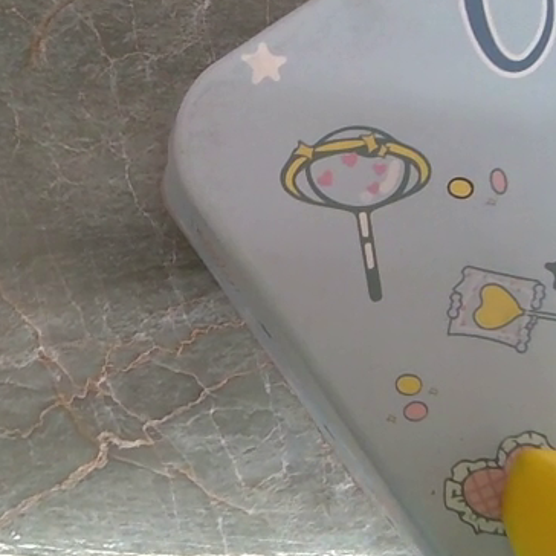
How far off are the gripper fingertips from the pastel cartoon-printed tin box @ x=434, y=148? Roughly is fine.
6cm

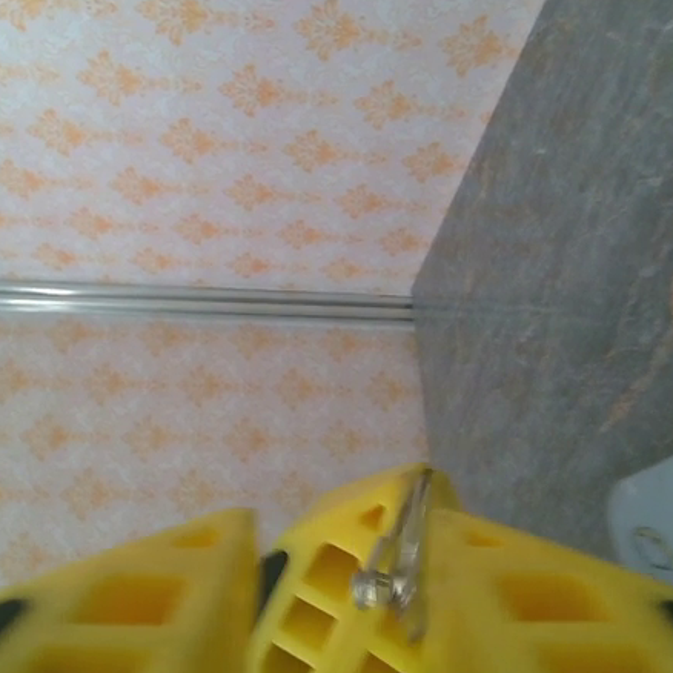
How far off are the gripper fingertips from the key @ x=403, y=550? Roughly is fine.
4cm

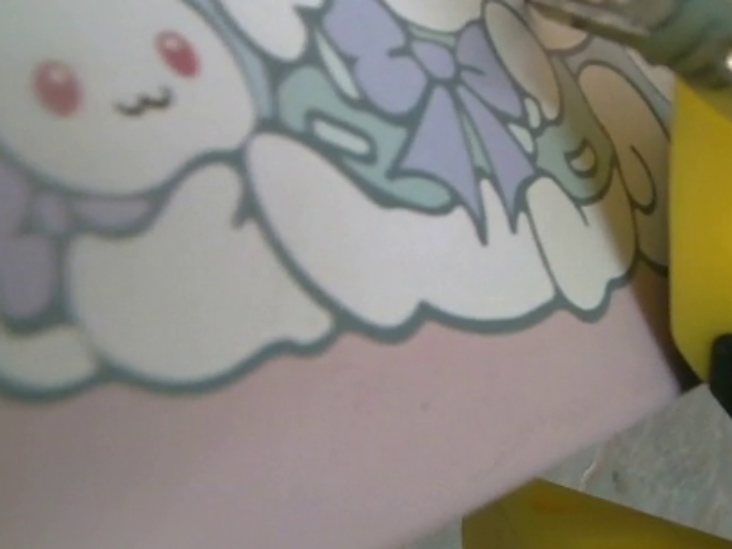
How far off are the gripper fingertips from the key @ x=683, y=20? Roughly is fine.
7cm

